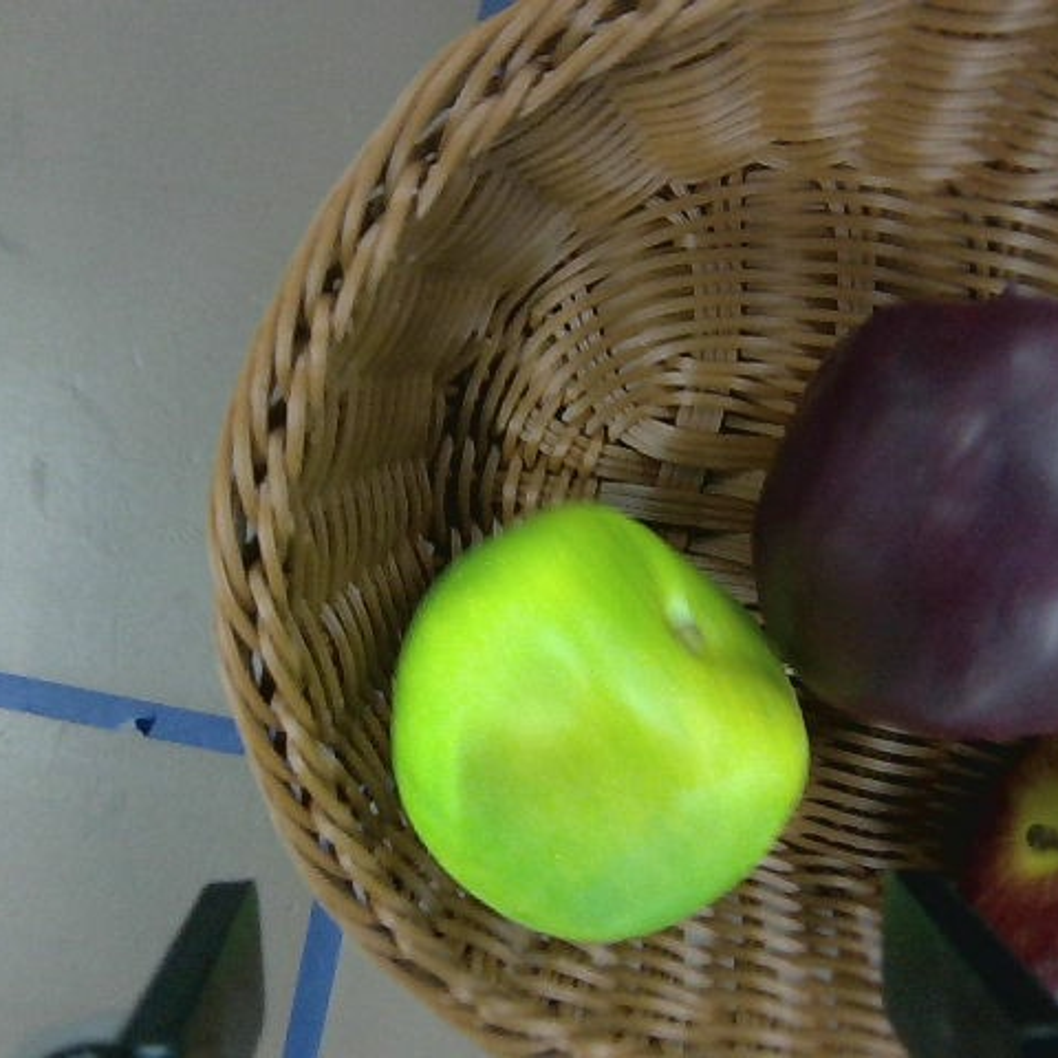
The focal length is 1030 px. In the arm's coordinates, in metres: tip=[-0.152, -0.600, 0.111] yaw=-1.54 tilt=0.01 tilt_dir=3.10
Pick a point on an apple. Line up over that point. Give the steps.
Apple: at (600, 739)
Going straight down, the gripper lands at: (553, 815)
Gap right in the image ≈ 0.008 m
Gap up in the image ≈ 0.015 m
Image right, in the arm's axes = (cos(yaw), sin(yaw)) = (cos(-1.54), sin(-1.54)) = (0.031, -1.000)
Image up, in the arm's axes = (-sin(yaw), cos(yaw)) = (1.000, 0.031)
Move = gap right · image right + gap up · image up = 0.008 · (0.031, -1.000) + 0.015 · (1.000, 0.031) = (0.015, -0.008) m
Target = tip + move = (-0.152, -0.600) + (0.015, -0.008) = (-0.137, -0.608) m
Length of the move = √(0.015² + (-0.008)²) = 0.017 m
Lined up to begin with (within 0.02 m)? 0.017 < 0.02, so yes
